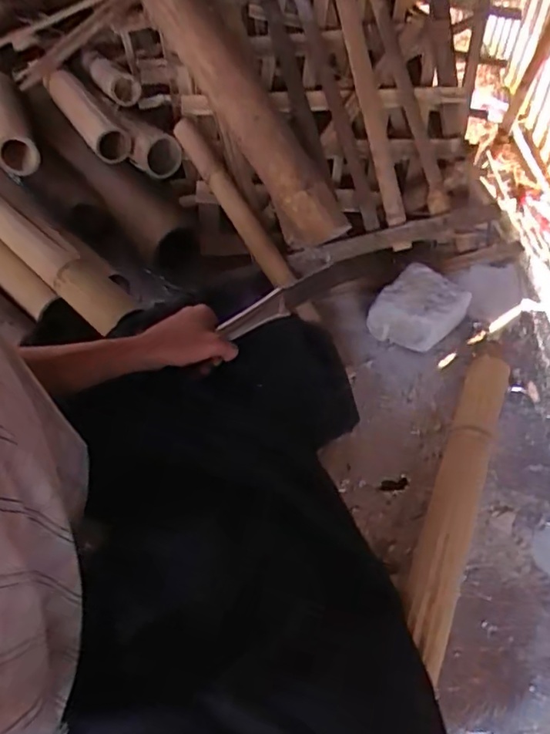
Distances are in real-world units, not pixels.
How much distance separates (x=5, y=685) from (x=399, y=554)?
585mm

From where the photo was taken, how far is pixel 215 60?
88.5 cm

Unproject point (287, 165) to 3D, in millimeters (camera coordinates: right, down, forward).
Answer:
(20, -312, 874)

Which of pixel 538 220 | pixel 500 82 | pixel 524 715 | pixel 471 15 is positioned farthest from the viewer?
pixel 500 82

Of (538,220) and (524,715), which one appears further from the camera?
(538,220)

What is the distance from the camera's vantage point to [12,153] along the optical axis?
3.017 ft

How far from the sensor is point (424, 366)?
3.033 ft

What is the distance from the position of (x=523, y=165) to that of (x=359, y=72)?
55.21 inches

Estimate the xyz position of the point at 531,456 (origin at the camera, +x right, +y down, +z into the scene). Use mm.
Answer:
(383, 133, 844)

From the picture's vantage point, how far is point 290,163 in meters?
0.874

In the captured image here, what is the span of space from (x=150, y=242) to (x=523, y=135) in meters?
1.818

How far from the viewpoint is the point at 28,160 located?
0.920m

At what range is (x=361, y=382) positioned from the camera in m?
0.896

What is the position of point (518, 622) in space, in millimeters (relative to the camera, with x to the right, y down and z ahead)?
(310, 324, 717)

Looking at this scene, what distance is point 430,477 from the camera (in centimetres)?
82.7

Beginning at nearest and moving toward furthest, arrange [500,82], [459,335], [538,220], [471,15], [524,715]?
[524,715], [459,335], [471,15], [538,220], [500,82]

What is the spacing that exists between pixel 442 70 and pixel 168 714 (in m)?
1.140

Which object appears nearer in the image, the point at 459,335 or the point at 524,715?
the point at 524,715

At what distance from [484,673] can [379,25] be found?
1.050m

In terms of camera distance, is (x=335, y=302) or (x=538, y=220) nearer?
(x=335, y=302)

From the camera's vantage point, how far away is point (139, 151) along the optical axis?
37.22 inches

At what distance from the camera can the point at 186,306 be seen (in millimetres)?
732

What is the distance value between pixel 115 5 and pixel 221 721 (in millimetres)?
1178
